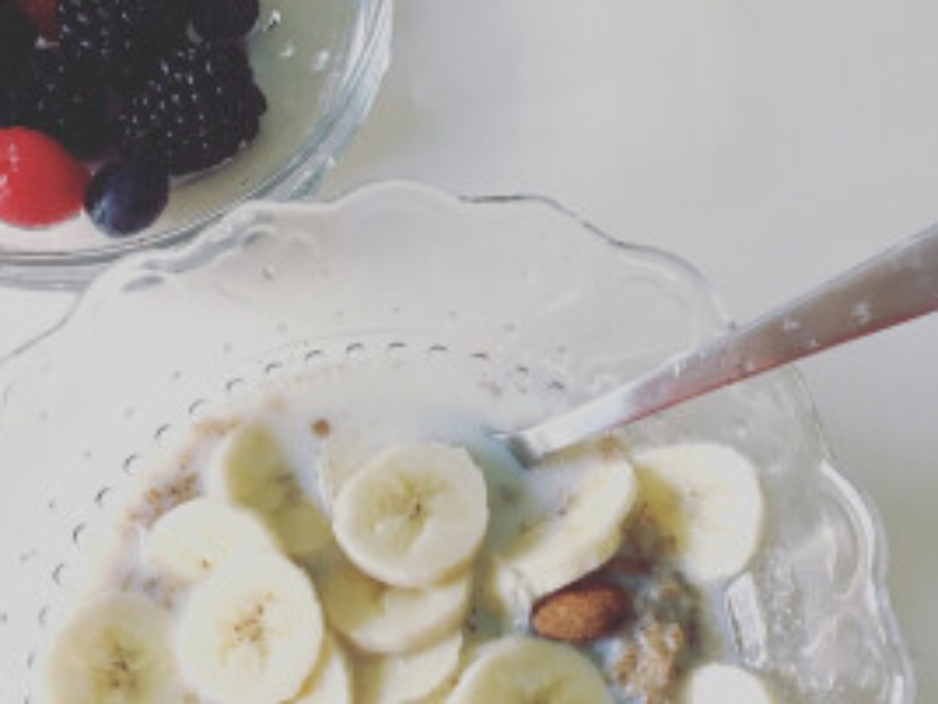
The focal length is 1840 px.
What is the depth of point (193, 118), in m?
0.351
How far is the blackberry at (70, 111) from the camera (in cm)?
35.5
